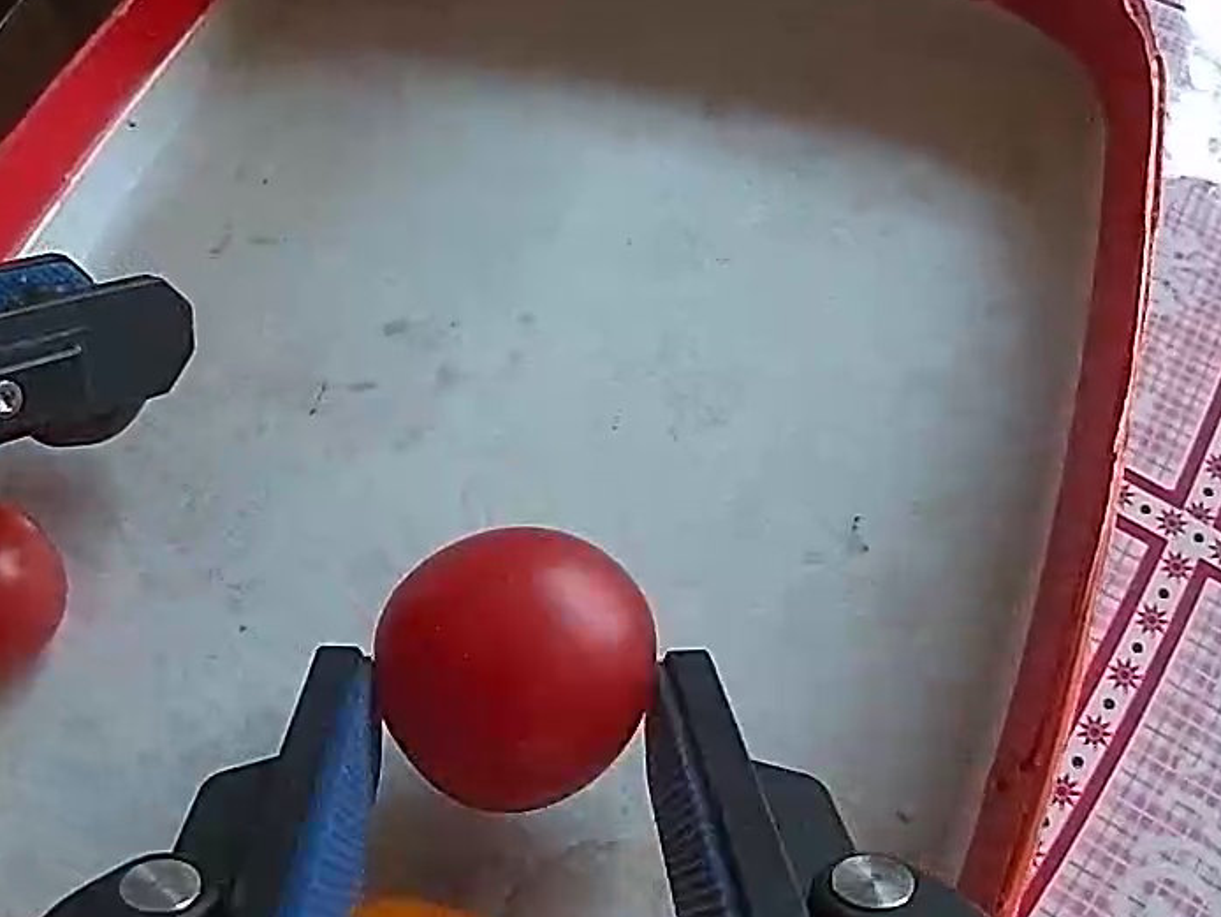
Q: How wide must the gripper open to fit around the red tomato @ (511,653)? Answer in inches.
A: 1.3
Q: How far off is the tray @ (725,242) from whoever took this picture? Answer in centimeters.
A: 17.9
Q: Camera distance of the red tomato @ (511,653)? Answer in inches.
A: 4.4
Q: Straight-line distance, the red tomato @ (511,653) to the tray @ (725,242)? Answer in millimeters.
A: 93
